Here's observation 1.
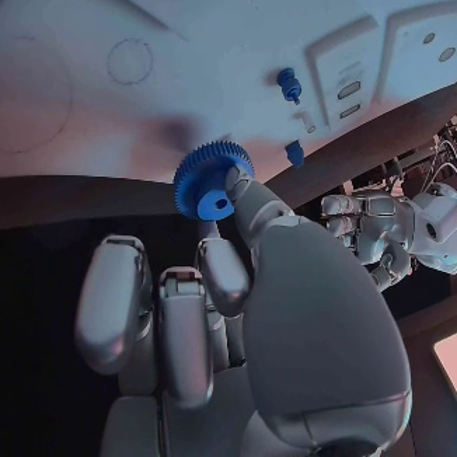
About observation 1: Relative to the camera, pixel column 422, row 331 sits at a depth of 140.6cm.
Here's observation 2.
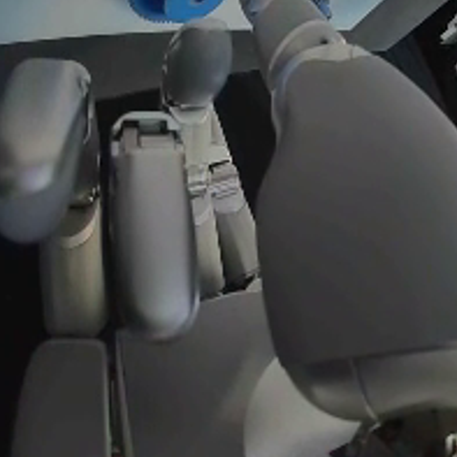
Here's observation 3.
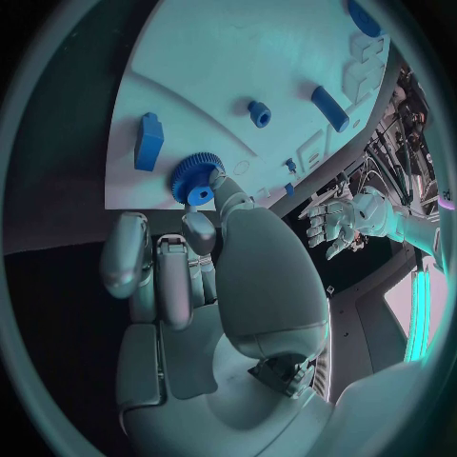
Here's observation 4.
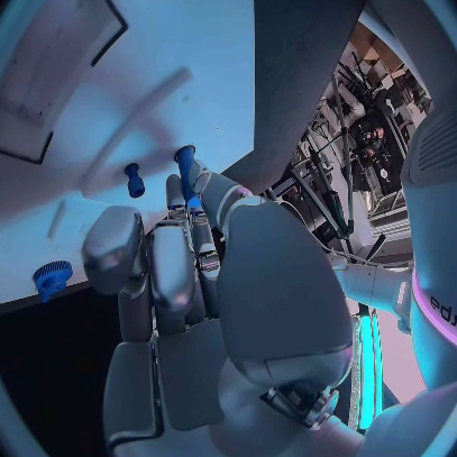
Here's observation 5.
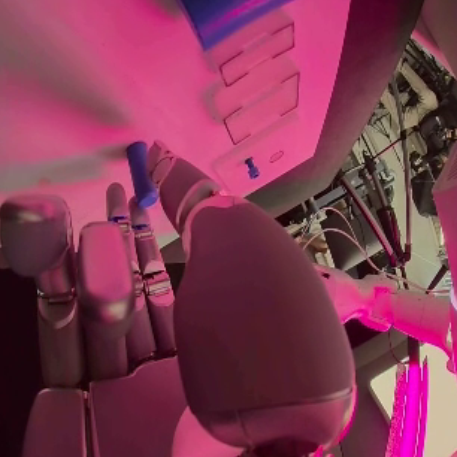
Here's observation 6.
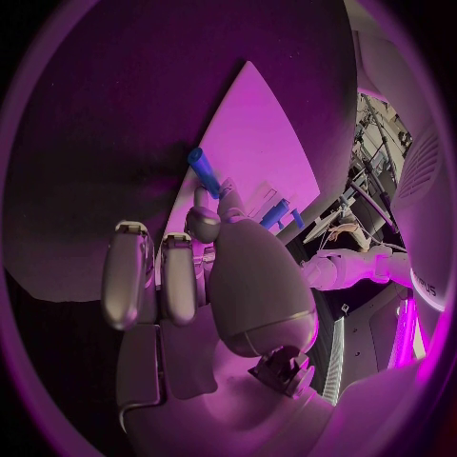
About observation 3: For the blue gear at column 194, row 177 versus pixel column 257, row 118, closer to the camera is pixel column 257, row 118.
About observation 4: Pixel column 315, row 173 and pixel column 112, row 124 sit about 82.2cm from each other.
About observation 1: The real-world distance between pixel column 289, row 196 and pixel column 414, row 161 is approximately 110.0cm.
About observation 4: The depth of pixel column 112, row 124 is 7.0cm.
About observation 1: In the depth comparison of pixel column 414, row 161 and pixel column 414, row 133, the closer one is pixel column 414, row 133.
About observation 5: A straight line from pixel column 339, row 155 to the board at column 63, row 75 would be 51.7cm long.
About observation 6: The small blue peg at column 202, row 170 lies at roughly 10.7cm from the camera.
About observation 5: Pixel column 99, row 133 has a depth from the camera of 11.7cm.
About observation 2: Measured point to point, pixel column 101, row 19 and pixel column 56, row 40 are 2.5cm apart.
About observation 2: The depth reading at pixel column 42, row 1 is 10.7cm.
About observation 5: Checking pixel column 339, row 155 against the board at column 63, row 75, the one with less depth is the board at column 63, row 75.
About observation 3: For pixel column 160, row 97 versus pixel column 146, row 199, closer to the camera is pixel column 160, row 97.
